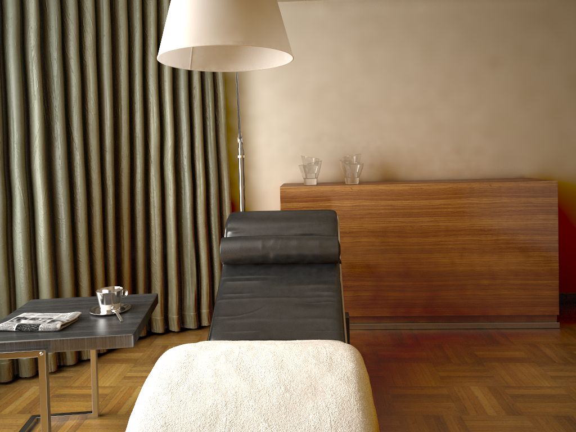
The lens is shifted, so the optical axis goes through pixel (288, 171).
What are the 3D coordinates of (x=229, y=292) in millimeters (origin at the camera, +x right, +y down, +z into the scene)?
(-265, 550, 2261)

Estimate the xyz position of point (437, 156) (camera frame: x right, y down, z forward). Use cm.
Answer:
(104, -10, 345)

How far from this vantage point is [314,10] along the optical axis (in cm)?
346

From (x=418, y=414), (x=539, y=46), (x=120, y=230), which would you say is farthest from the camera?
(x=539, y=46)

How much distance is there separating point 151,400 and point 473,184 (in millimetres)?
2329

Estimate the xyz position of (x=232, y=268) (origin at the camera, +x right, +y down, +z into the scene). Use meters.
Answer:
(-0.27, 0.47, 2.39)

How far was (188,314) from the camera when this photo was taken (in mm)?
3122

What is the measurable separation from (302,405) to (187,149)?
211 cm

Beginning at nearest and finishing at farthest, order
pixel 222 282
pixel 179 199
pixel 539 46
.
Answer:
pixel 222 282, pixel 179 199, pixel 539 46

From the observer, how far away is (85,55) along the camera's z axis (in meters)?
2.70

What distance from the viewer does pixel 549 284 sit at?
9.84ft

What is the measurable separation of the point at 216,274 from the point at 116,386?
98 centimetres

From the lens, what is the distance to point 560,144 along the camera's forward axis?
11.2 ft

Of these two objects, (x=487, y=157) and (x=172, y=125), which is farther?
(x=487, y=157)

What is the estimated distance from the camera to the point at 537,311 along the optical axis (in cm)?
301

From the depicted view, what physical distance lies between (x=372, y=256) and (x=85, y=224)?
5.49 feet

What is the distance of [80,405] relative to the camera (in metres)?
2.21

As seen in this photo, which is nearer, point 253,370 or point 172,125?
point 253,370

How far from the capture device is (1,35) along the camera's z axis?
2474 mm

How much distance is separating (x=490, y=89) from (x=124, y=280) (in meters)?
2.69

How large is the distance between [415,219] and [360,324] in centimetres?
74

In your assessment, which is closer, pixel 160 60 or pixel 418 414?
pixel 160 60

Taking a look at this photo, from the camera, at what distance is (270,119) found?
3504mm
